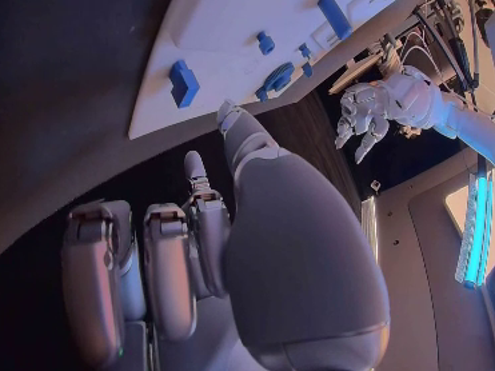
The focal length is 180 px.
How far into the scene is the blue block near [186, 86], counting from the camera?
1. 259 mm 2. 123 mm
2
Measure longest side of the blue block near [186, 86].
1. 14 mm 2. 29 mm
2
